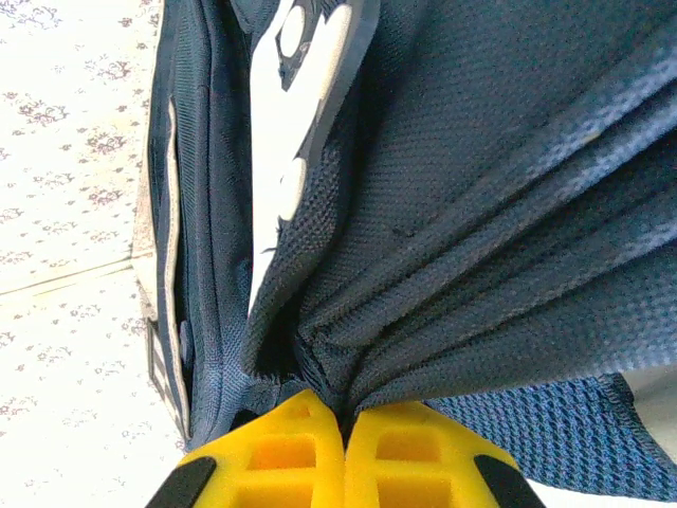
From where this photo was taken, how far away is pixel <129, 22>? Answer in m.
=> 0.429
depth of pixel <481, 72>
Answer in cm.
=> 6.3
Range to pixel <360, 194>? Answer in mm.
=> 78
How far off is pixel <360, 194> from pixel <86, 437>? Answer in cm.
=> 75.3
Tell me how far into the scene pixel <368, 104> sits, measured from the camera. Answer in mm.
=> 78
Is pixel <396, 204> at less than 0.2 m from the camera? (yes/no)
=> Yes
